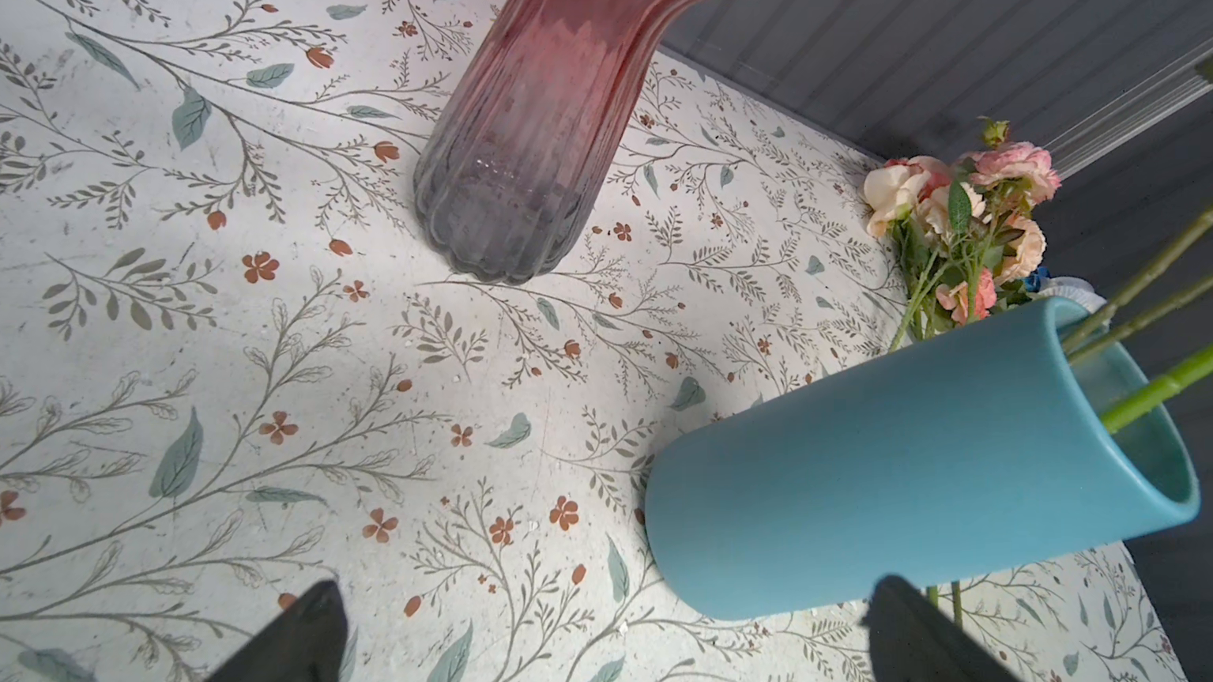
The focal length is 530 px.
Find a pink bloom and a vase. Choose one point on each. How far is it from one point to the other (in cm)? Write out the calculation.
Pink bloom: pixel (1019, 160), depth ≈ 53.4 cm
Vase: pixel (940, 467), depth ≈ 17.5 cm
Gap in the image plane ≈ 35.8 cm
Depth gap = 53.4 - 17.5 = 35.9 cm
Straight-line distance = sqrt(gap in the image plane^2 + depth gap^2) = sqrt(35.8^2 + 35.9^2) = 50.7 cm
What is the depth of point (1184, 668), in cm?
53.0
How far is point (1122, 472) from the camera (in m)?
0.144
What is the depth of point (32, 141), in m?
0.243
